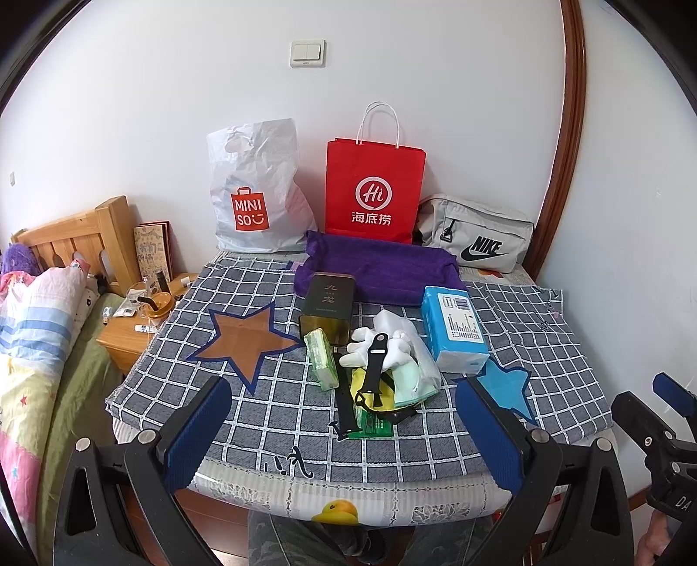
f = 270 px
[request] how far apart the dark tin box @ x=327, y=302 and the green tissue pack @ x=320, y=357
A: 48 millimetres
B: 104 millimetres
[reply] B
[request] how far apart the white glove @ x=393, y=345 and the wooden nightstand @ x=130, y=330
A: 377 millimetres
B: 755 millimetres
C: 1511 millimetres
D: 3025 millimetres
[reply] B
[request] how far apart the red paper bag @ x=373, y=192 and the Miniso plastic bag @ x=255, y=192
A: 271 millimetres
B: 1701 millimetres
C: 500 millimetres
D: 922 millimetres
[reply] A
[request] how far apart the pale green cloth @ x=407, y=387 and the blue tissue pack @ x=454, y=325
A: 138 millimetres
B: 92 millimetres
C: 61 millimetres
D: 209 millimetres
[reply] A
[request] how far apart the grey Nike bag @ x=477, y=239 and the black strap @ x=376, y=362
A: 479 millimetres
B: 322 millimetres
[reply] A
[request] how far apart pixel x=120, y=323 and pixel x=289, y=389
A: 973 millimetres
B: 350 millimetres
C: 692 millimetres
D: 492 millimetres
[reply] C
